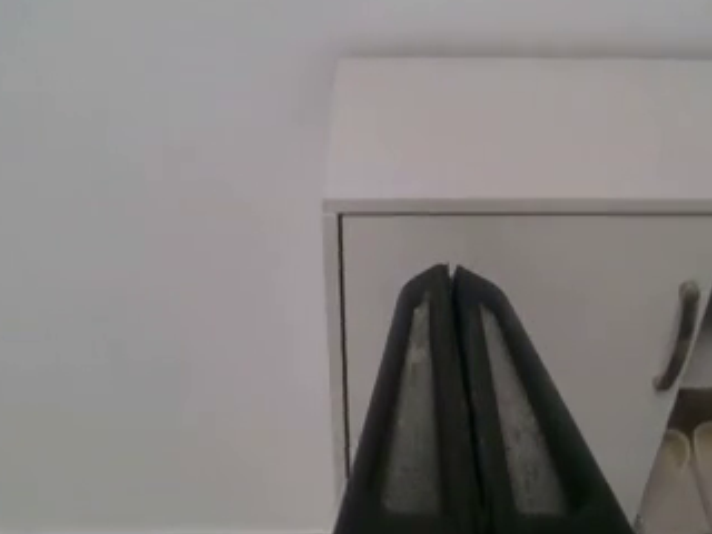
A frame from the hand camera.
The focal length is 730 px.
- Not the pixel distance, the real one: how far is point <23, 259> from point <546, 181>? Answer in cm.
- 52.7 centimeters
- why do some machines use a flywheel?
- A flywheel stores rotational energy and helps keep the machine's speed steady.
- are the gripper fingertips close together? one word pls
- Yes
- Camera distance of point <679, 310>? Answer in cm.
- 43.6 centimeters
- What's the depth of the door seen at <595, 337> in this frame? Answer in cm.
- 44.4 centimeters
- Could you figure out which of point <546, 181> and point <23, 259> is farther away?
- Point <23, 259>
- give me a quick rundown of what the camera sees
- A white cabinet stands against a plain pale wall, with its door slightly open at the right and some light-coloured items partly visible inside. The gripper's dark fingers point into the view from the bottom, in front of the cabinet door.
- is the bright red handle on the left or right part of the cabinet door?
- Right, but it's dark grey, not red.
